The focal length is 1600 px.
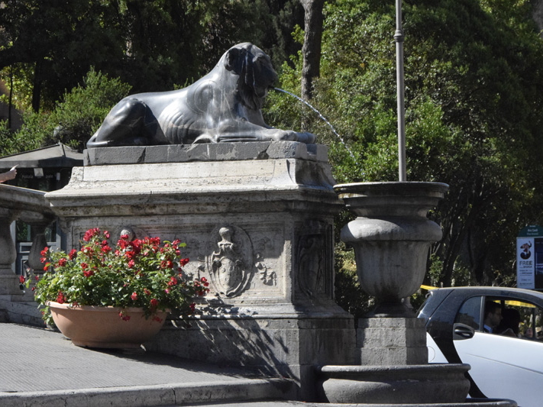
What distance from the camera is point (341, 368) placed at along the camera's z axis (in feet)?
37.7

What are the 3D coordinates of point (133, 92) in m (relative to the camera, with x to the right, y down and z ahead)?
(-4.23, -3.39, 49.07)

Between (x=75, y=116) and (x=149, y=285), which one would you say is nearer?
(x=149, y=285)

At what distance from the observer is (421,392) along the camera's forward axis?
37.2 ft

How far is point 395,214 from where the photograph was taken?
1201 centimetres

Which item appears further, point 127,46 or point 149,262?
point 127,46

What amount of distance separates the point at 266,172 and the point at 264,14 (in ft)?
167

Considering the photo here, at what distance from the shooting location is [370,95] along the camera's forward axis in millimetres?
40940

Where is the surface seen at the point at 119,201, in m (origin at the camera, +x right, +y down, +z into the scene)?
(-1.23, -0.02, 13.01)

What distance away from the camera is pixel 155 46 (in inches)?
2042

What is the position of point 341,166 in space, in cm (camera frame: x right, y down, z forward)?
(157, -82, 3590)

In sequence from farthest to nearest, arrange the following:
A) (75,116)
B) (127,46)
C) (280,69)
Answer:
1. (280,69)
2. (127,46)
3. (75,116)

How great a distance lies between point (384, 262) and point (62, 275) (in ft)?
7.98

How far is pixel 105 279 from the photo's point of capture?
11824 mm

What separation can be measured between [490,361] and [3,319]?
4.99 meters

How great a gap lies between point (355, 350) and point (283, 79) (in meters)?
46.0

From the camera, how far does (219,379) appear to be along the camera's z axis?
1134cm

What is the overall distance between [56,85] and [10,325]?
38.0 m

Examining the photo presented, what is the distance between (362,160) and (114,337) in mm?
25000

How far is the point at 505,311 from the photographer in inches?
664

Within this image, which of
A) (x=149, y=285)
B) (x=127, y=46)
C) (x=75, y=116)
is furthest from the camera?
(x=127, y=46)

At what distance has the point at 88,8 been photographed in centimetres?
4916

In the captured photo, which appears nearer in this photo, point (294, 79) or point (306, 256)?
point (306, 256)
